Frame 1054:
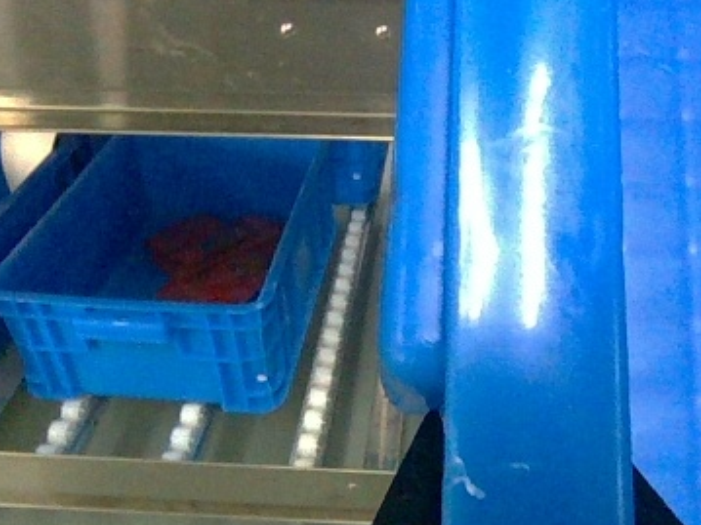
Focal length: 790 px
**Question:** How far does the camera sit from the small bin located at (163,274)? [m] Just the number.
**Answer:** 1.166

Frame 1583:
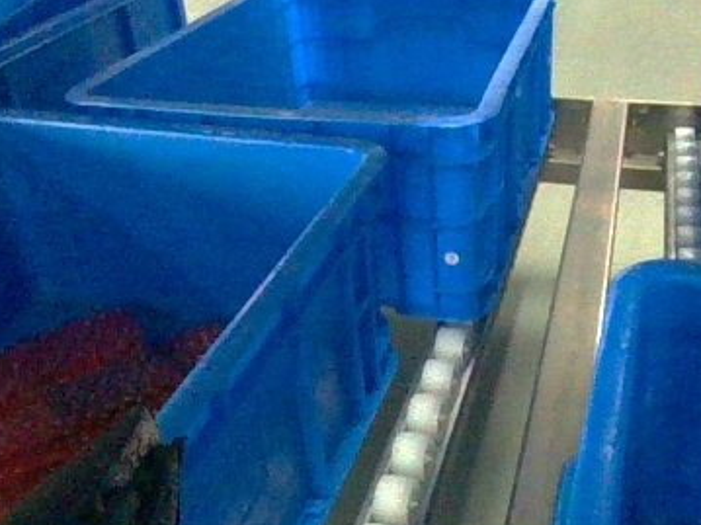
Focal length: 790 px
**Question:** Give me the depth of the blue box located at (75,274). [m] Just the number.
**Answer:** 0.638

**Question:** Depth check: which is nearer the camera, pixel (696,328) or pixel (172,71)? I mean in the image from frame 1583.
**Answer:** pixel (696,328)

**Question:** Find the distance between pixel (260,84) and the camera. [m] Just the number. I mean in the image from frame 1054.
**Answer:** 0.503

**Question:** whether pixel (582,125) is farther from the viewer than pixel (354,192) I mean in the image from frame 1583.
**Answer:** Yes.

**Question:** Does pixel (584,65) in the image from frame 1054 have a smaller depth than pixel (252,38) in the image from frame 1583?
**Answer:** Yes.

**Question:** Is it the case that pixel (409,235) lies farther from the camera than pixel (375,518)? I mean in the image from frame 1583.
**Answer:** Yes.

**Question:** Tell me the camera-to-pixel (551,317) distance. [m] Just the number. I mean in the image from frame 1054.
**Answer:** 0.067

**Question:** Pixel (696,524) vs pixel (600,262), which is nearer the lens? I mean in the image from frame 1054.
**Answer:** pixel (600,262)

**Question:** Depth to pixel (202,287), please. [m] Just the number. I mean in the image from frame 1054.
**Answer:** 1.114

